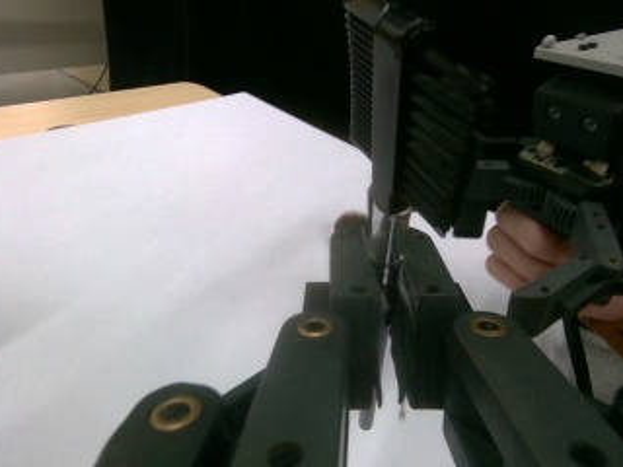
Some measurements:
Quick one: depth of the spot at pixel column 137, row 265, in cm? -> about 30.0 centimetres
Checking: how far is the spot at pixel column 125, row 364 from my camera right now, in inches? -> about 9.3 inches
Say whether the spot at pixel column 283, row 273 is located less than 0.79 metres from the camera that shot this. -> yep
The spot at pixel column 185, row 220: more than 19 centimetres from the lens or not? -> yep
